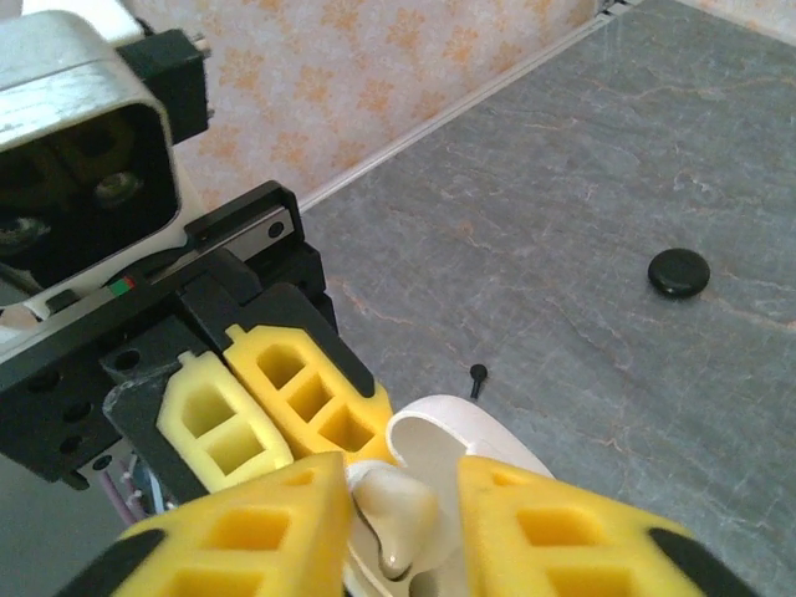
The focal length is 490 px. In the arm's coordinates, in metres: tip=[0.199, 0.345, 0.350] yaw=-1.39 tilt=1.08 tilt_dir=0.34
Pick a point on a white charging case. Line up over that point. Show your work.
White charging case: pixel (438, 429)
Spot straight below the gripper: (413, 484)
Offset right in the picture ≈ 0.007 m
Offset up in the picture ≈ 0.009 m
Picture right, in the arm's axes = (cos(yaw), sin(yaw)) = (cos(-1.39), sin(-1.39)) = (0.180, -0.984)
Picture up, in the arm's axes = (-sin(yaw), cos(yaw)) = (0.984, 0.180)
Move = offset right × picture right + offset up × picture up = 0.007 × (0.180, -0.984) + 0.009 × (0.984, 0.180) = (0.010, -0.005) m
New position = tip + move = (0.199, 0.345) + (0.010, -0.005) = (0.209, 0.340) m
Length of the move = √(0.010² + (-0.005)²) = 0.011 m
Lined up before the move (within 0.02 m)? 0.011 < 0.02, so yes
